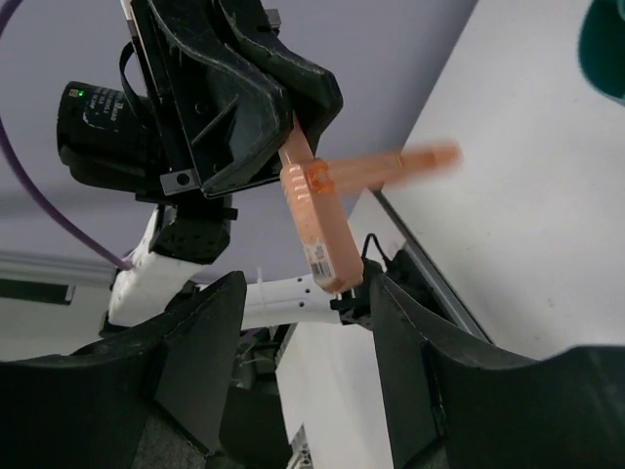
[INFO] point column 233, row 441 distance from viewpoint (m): 1.548
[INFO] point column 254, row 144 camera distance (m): 0.147
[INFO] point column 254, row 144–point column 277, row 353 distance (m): 1.027
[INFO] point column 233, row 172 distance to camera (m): 0.161
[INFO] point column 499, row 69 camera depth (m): 0.521
